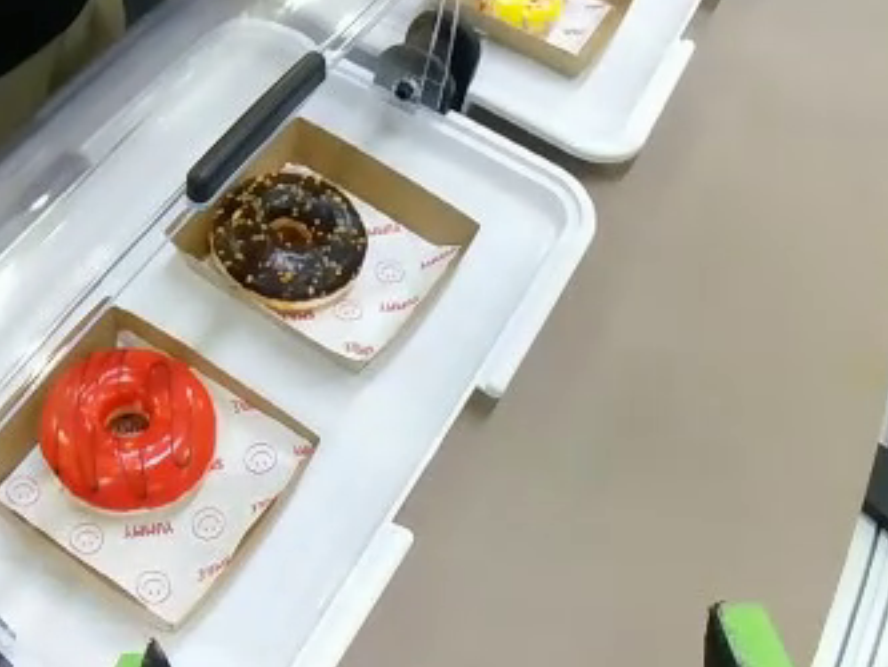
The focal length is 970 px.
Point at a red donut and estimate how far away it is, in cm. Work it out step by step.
Pixel: (129, 417)
Edge pixels: (41, 429), (214, 429)
Size in the image = 214 - 41 = 173 px
Actual size ≈ 9.0 cm
Depth = focal length * actual size / size in the image = 970 * 9.0 / 173 = 50.5 cm
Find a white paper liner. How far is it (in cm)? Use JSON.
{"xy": [406, 265], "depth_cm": 59.3}
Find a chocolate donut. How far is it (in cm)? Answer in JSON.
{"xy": [289, 238], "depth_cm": 56.7}
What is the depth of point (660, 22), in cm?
75.8
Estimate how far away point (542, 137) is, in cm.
65.1
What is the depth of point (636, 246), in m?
0.639
